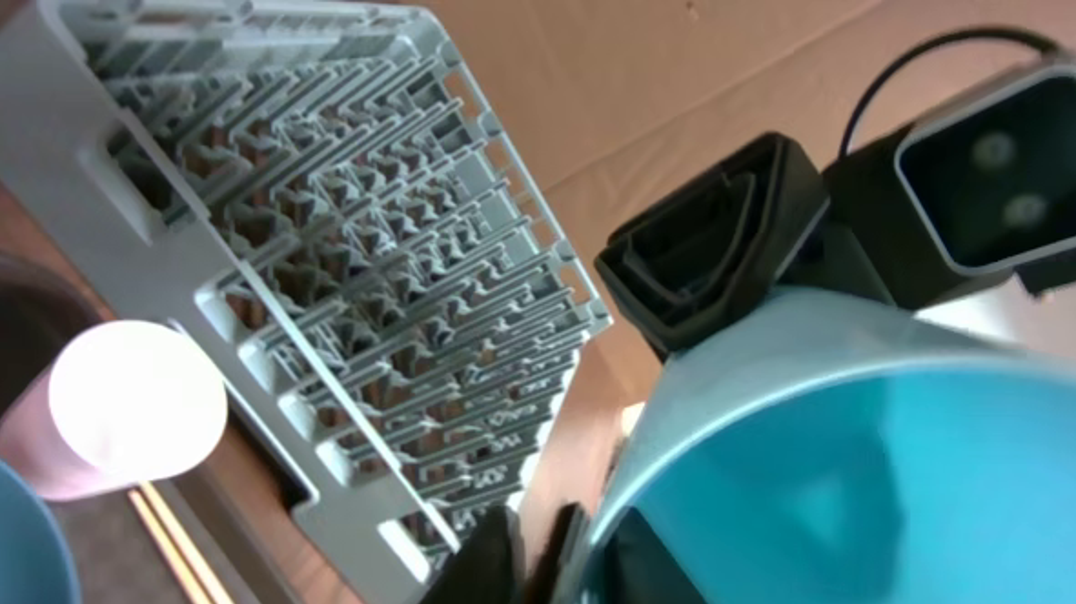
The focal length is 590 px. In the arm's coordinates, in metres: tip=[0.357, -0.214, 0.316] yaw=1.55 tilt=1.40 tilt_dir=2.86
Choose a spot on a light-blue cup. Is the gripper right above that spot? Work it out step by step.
Light-blue cup: at (28, 584)
Where the gripper would land: below the image
Gap right in the image ≈ 0.012 m
Gap up in the image ≈ 0.060 m
Image right, in the arm's axes = (cos(yaw), sin(yaw)) = (cos(1.55), sin(1.55)) = (0.021, 1.000)
Image up, in the arm's axes = (-sin(yaw), cos(yaw)) = (-1.000, 0.021)
Move = gap right × image right + gap up × image up = 0.012 × (0.021, 1.000) + 0.060 × (-1.000, 0.021) = (-0.060, 0.013) m
Goal = tip + move = (0.357, -0.214) + (-0.060, 0.013) = (0.297, -0.201) m
Distance to move = √((-0.060)² + 0.013²) = 0.061 m
Lined up (within 0.02 m)? 0.061 ≥ 0.02, so no
